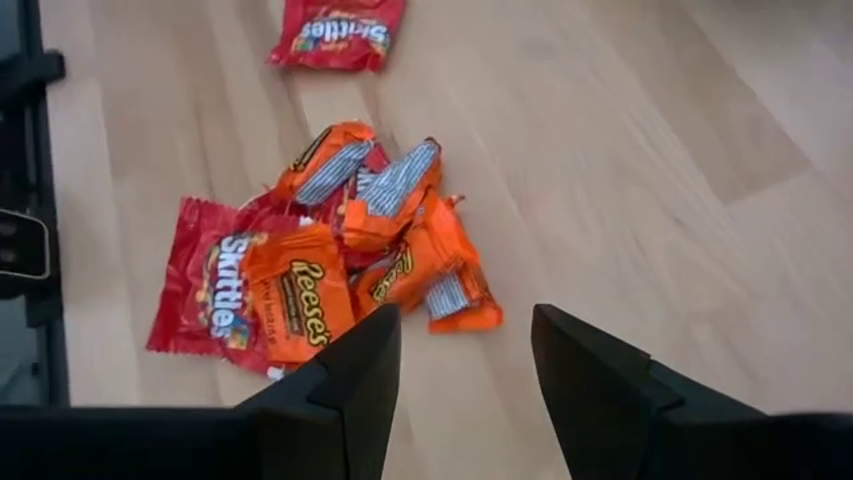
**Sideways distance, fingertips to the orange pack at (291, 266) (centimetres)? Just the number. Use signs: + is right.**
-8.4

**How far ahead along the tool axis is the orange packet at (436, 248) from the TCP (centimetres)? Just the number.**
9.8

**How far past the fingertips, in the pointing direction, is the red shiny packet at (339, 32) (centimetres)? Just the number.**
21.1

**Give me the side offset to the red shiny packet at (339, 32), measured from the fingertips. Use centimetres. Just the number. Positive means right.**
-7.0

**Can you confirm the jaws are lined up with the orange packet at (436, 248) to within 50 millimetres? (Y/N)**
Y

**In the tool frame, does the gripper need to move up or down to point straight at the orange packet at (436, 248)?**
down

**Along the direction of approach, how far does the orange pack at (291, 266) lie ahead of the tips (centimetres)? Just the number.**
11.1

